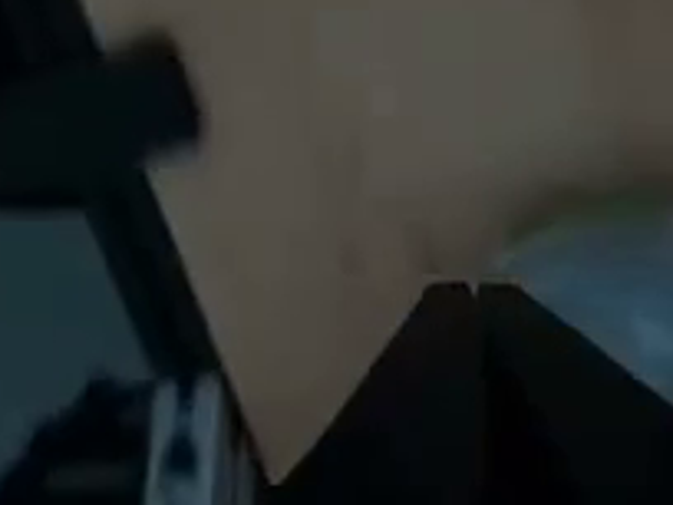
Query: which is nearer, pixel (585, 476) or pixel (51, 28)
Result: Pixel (585, 476)
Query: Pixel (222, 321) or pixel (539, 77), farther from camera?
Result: Pixel (222, 321)
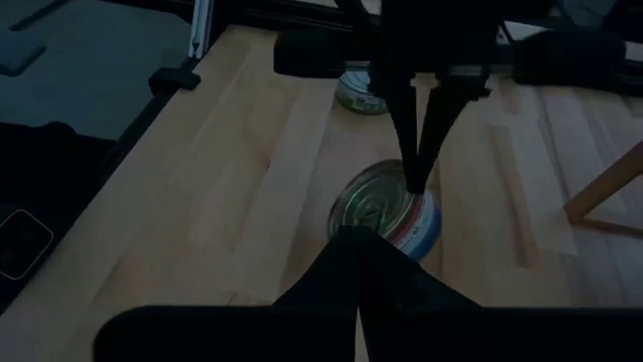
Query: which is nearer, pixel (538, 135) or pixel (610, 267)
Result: Pixel (610, 267)
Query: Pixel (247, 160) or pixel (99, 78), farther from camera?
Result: Pixel (99, 78)
